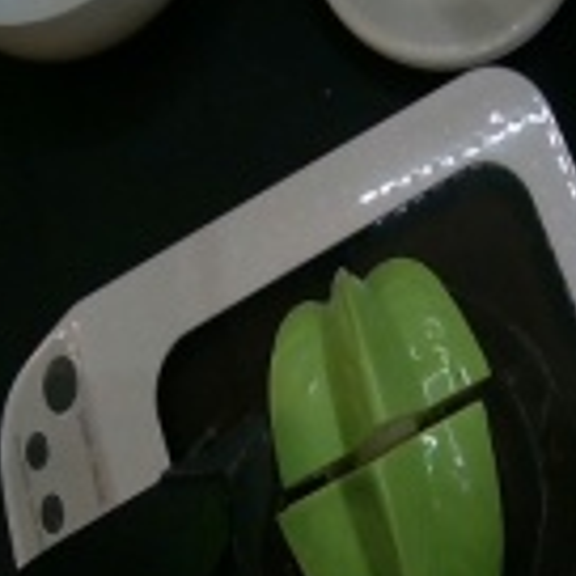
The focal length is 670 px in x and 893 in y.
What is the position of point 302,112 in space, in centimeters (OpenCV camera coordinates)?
(0.6, -5.0, 26.2)

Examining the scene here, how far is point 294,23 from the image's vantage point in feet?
0.897

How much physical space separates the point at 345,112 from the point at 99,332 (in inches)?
4.26

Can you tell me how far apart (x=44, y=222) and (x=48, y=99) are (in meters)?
0.040

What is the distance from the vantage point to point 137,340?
9.19 inches

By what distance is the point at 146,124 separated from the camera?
0.897 feet

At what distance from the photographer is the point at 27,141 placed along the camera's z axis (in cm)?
28.1

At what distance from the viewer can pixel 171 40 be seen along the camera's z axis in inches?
11.09

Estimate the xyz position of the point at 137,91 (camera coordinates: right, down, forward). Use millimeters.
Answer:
(-59, -58, 278)

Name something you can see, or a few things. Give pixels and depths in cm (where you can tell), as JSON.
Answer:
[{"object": "green star fruit", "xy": [391, 501]}, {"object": "white kitchen scale", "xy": [133, 374], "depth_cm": 23.0}]

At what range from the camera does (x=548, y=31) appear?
9.88 inches

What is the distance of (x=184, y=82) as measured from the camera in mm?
276

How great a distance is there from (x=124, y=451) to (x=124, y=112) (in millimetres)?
106

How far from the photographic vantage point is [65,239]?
267mm

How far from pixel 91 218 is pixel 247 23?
84mm
